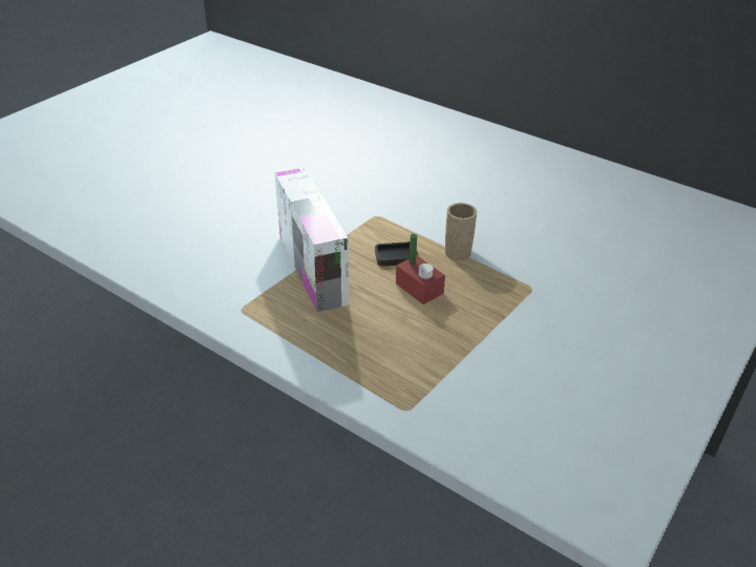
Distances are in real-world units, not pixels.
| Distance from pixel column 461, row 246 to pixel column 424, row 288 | 12.8 cm |
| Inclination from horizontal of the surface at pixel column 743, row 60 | 90° |
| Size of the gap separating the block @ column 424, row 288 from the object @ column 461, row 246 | 6.8 cm |
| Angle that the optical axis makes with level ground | 39° |
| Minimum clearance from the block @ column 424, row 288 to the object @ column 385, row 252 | 2.4 cm |
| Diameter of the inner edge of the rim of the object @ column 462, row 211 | 4.0 cm |
